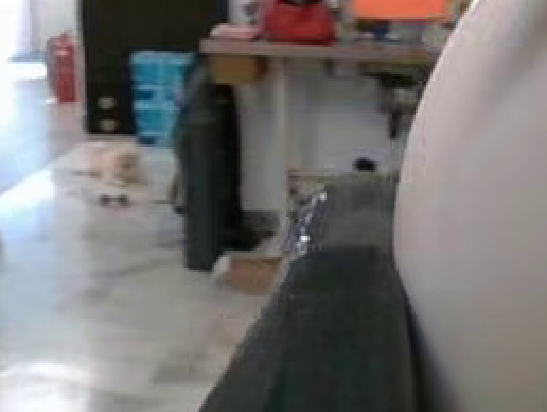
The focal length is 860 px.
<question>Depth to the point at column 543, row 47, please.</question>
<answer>~0.06 metres</answer>
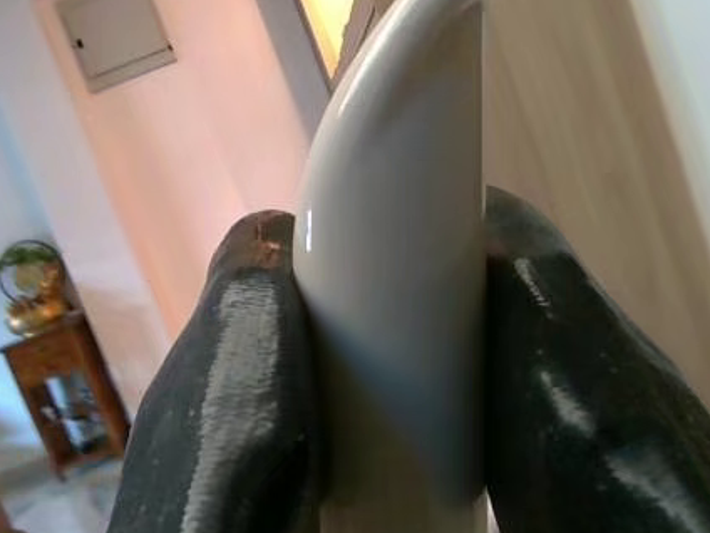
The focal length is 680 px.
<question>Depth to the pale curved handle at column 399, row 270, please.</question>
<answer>~0.07 metres</answer>
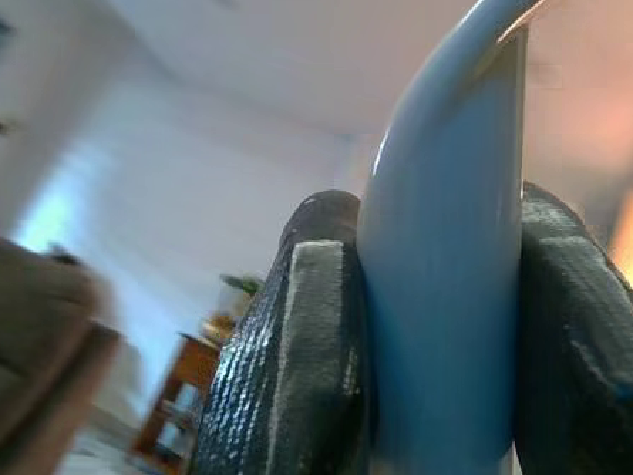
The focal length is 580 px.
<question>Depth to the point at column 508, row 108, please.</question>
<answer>~0.07 metres</answer>
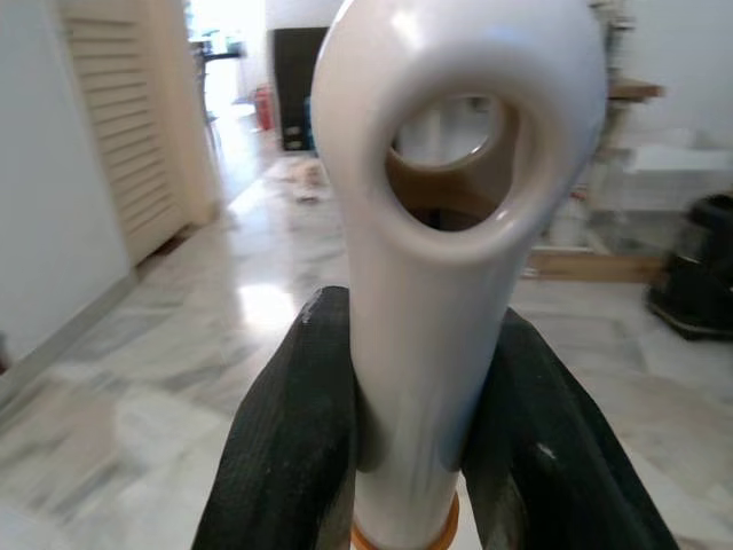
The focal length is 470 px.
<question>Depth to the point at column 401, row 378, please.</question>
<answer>~0.06 metres</answer>
